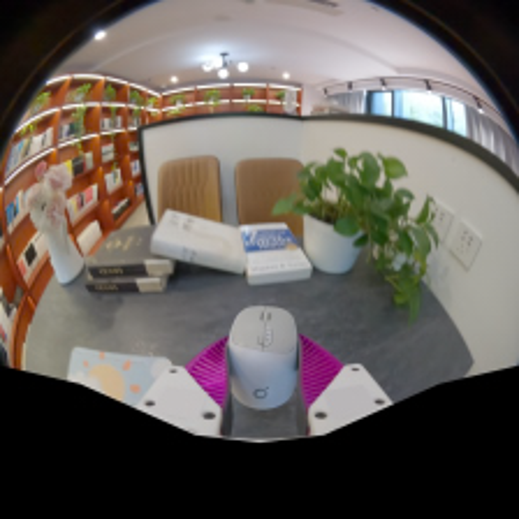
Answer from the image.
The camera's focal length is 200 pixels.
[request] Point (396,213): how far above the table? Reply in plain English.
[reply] Measured up from the table, point (396,213) is at 7.5 inches.
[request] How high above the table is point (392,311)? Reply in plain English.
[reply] Point (392,311) is 0.0 inches above the table.
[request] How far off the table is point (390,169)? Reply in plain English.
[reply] Relative to the table, the height of point (390,169) is 10.6 inches.
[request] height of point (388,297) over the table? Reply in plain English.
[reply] Point (388,297) is 0.0 inches above the table.
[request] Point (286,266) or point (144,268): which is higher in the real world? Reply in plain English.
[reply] Of point (286,266) and point (144,268), point (144,268) is higher.
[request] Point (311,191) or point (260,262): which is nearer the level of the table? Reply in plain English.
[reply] Of point (311,191) and point (260,262), point (260,262) is lower.
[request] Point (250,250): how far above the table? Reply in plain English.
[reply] Point (250,250) is 1.1 inches above the table.
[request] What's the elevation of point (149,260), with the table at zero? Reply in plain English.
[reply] Measured up from the table, point (149,260) is at 2.5 inches.
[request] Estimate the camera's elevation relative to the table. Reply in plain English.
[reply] The lens's height over the table is 11.9 inches.
